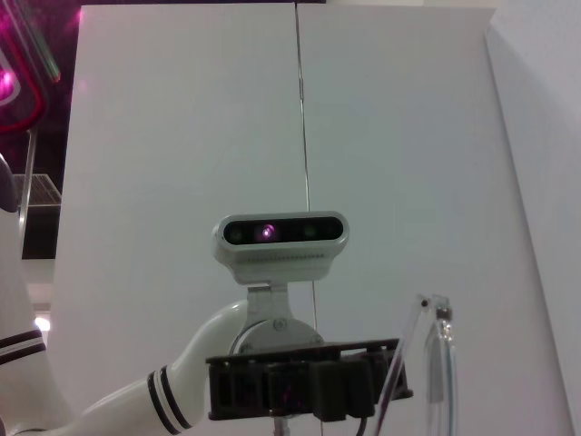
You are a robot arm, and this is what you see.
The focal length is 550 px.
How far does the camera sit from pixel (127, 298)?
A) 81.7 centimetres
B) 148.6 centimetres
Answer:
A
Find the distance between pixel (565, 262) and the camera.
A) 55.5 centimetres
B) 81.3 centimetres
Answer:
B
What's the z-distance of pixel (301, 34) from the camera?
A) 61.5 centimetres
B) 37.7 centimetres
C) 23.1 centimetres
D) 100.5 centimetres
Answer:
D
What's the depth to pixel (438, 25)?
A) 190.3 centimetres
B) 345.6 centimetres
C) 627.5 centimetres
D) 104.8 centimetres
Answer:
D
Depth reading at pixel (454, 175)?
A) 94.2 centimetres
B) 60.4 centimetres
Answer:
A
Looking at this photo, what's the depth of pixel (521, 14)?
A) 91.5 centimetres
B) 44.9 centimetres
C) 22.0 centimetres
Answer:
A
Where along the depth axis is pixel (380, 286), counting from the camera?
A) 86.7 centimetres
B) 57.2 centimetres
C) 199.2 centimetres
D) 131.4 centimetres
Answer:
A
